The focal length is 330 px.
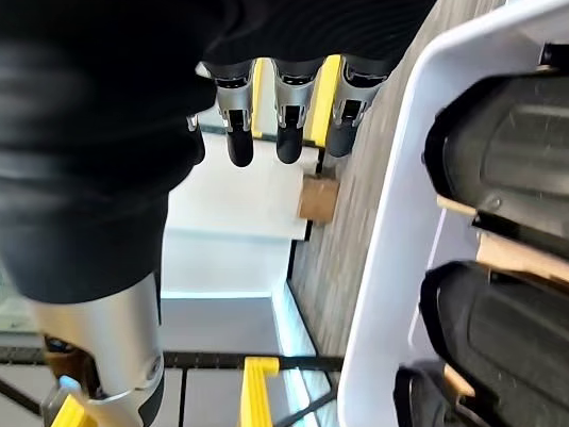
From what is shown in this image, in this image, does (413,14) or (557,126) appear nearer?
(413,14)

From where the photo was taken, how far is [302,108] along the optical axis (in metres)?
0.157

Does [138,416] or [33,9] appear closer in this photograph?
[33,9]

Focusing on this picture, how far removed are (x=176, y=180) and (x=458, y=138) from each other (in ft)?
1.217

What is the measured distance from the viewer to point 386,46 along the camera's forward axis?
0.087 metres

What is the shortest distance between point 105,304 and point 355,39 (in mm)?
80

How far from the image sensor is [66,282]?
57mm

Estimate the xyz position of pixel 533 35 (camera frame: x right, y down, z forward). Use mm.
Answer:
(196, -140, 273)

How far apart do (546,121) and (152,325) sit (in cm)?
33.5

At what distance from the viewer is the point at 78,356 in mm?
65

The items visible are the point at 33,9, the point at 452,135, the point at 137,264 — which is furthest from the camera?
the point at 452,135

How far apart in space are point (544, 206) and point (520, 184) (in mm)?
30

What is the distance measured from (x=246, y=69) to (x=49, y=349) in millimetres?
108

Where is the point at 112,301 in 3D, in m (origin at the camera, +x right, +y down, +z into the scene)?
(-0.032, 0.017, 0.062)

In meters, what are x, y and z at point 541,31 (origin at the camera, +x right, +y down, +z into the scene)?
(0.196, -0.139, 0.264)

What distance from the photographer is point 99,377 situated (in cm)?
6.9

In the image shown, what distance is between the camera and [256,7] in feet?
0.208

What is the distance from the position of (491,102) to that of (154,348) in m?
0.368

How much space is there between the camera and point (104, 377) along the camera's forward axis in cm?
6.9

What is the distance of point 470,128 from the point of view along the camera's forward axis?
1.153 feet

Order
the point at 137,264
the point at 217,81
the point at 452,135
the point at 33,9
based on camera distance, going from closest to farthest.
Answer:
the point at 33,9 < the point at 137,264 < the point at 217,81 < the point at 452,135

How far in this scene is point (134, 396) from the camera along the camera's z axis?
75 millimetres
